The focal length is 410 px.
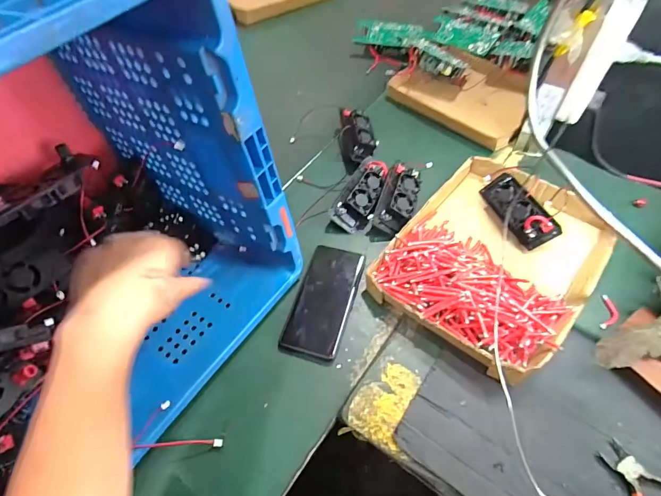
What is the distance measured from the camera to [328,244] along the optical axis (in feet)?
2.038

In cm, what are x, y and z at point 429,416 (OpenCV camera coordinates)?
(11.5, 19.6, 47.4)

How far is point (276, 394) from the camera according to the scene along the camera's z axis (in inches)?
19.65

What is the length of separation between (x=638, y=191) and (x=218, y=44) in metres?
0.682

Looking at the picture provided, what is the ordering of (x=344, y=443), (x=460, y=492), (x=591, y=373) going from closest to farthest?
(x=460, y=492) < (x=591, y=373) < (x=344, y=443)

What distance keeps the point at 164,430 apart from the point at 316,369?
0.186 metres

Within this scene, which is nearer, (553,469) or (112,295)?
(112,295)

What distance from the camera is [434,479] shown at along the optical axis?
437 mm

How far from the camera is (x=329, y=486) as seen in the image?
0.524 m

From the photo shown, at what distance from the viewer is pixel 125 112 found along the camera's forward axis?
0.489 metres

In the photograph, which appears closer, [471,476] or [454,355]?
[471,476]

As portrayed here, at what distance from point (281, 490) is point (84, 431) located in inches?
9.20

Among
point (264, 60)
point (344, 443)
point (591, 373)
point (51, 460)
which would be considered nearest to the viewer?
point (51, 460)

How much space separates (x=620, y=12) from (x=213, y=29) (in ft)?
1.720

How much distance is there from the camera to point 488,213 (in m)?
0.646

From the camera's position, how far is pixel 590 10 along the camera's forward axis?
53.6 cm

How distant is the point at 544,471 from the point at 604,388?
0.122m

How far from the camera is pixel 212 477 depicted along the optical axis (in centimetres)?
44.3

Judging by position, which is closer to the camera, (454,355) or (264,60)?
(454,355)

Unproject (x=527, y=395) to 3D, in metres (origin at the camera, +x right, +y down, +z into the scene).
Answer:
(0.230, 0.172, 0.475)

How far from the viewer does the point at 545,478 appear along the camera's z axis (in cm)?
44.2

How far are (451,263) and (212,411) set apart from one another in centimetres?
35.2

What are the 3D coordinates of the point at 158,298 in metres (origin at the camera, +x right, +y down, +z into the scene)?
(-0.145, 0.042, 0.342)
